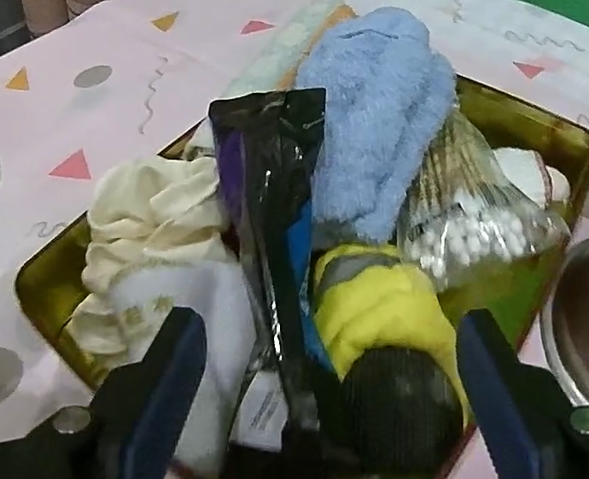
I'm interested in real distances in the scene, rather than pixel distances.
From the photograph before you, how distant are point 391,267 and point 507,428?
0.104 m

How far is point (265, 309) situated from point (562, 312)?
0.468 feet

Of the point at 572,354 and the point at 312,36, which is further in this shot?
the point at 312,36

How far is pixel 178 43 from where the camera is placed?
0.394m

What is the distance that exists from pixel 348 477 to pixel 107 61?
359mm

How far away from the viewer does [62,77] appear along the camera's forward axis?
0.376 m

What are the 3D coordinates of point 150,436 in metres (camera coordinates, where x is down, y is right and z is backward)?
(0.034, -0.025, -0.084)

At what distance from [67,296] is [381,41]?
18.3cm

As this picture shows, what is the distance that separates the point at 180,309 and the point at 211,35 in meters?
0.334

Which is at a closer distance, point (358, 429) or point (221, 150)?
point (358, 429)

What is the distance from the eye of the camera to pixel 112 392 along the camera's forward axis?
8.9 centimetres

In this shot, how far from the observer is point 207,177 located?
0.674 feet

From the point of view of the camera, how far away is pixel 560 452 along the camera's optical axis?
0.232 feet

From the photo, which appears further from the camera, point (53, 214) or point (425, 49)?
point (53, 214)

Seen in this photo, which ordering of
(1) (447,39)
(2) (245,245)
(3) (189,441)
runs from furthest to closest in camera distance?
(1) (447,39) > (2) (245,245) > (3) (189,441)

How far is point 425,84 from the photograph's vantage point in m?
0.206

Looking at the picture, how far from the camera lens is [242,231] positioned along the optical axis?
181 mm

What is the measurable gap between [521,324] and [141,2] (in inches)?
17.31

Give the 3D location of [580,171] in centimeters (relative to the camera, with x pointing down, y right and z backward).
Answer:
(-3.2, 14.6, -23.8)

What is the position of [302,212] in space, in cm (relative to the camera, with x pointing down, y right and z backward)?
(-0.9, 0.3, -18.1)

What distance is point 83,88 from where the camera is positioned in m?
0.361

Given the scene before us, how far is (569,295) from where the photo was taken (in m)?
0.220

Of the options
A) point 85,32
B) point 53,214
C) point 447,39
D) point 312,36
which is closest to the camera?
point 312,36
